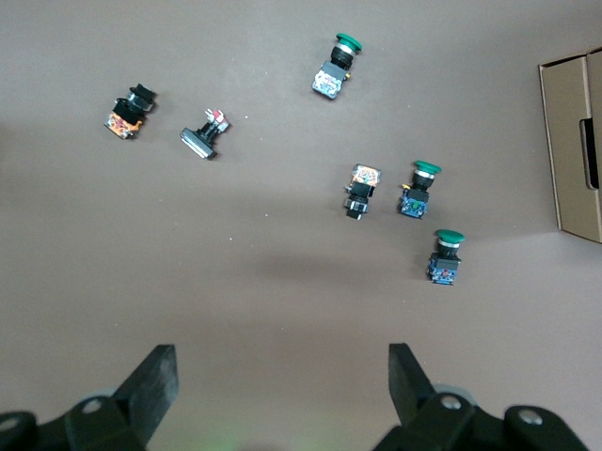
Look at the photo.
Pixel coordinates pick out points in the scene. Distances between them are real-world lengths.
spatial distance the spot at pixel 343,56 to the spot at pixel 181,365: 54.7 cm
camera depth of the spot at pixel 99,36: 50.1 cm
measured depth of the spot at pixel 181,365: 61.8 cm
the spot at pixel 416,132 to the spot at pixel 99,36 straight line: 46.4 cm
camera range to the spot at pixel 215,240: 56.5 cm
distance from camera to the spot at pixel 164,318: 59.9 cm
